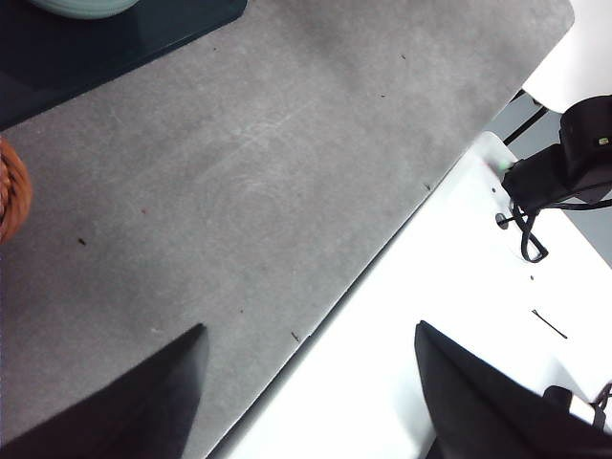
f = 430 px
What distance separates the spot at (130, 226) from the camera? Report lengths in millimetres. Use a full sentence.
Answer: The range from the camera to the spot at (130, 226) is 292 mm.
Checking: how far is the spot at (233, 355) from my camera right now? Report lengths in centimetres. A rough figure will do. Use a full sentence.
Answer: Measured from the camera, the spot at (233, 355) is 30 cm away.
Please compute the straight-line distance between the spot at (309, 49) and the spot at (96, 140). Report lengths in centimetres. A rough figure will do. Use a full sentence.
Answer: The estimated distance from the spot at (96, 140) to the spot at (309, 49) is 23 cm.
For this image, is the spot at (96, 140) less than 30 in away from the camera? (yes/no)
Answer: Yes.
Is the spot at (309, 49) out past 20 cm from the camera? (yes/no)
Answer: Yes.
